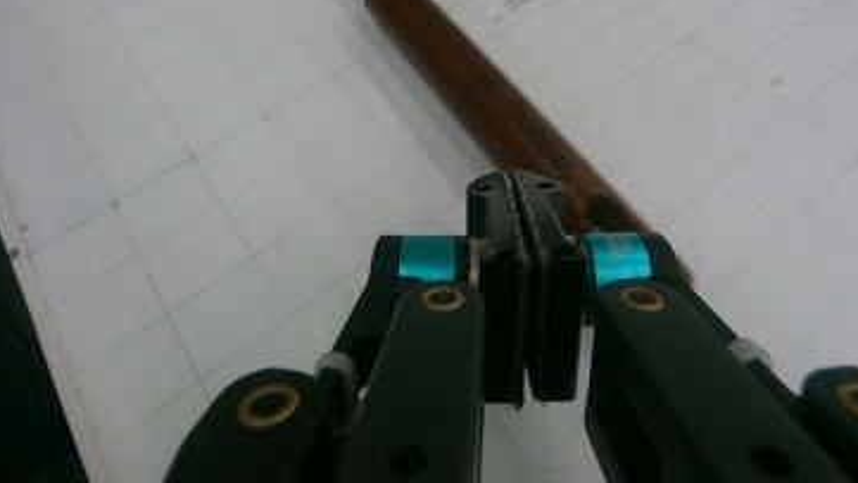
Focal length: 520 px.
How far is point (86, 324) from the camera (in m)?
0.124
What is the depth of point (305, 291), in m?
0.126
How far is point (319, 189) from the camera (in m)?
0.140
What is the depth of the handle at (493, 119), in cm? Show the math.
Physical size ≈ 1.8 cm
Endpoints: (473, 140), (520, 93)
Size in pixels = √((520 − 473)² + (140 − 93)²) = 66 px
Distance from the camera = focal length × physical size / size in pixels = 520 × 1.8 / 66 = 14.2 cm
